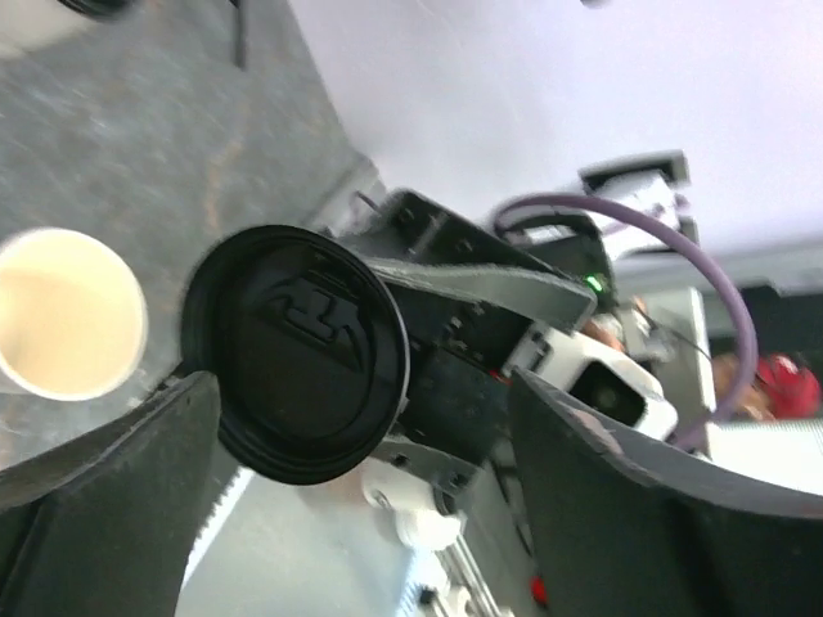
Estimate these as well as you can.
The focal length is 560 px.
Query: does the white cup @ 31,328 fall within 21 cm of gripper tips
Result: no
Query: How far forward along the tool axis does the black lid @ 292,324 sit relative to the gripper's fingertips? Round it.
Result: 4 cm
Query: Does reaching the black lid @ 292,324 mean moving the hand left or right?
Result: left
